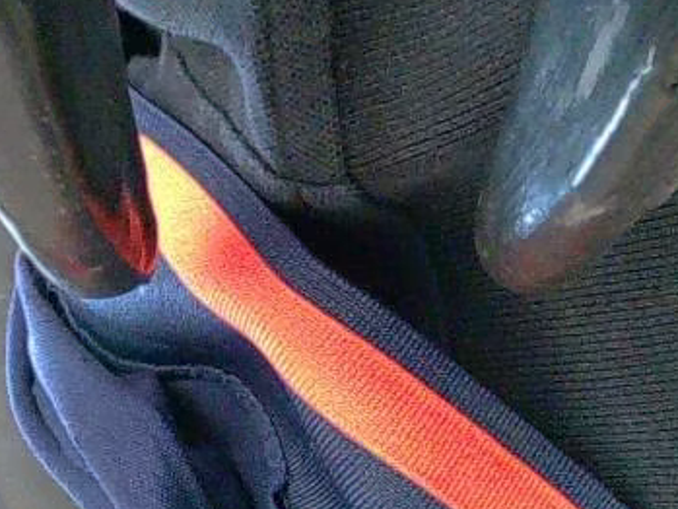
Determine the distance from point column 418, row 201 to point column 368, row 10. [inches] Answer in a sentence.

Measured in 3D, the distance from point column 418, row 201 to point column 368, row 10 is 1.1 in.

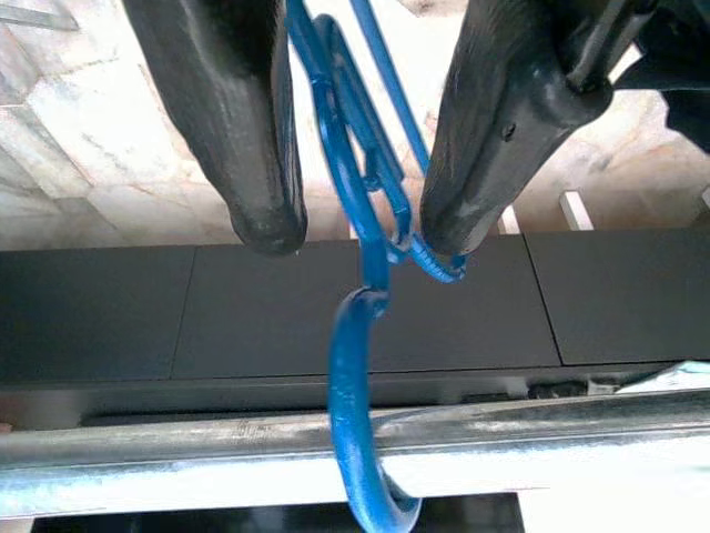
Determine the distance from point column 227, row 384 to point column 332, row 92. [inches] Answer in a sentence.

Measured in 3D, the distance from point column 227, row 384 to point column 332, row 92 is 31.5 in.

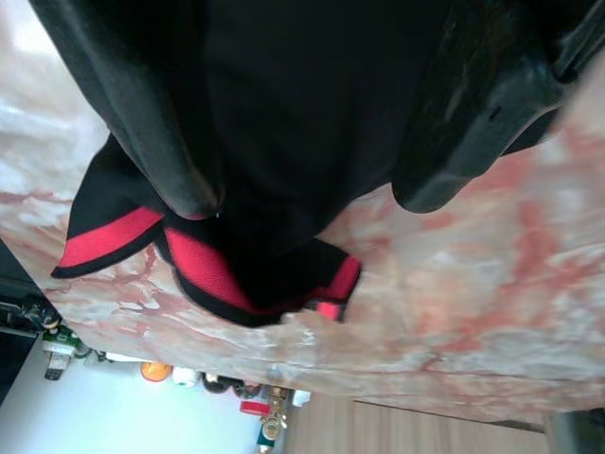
Determine the distance from point column 384, row 315 to point column 422, row 438. [inches] Answer in a sentence.

Measured in 3D, the distance from point column 384, row 315 to point column 422, row 438 is 29.8 in.

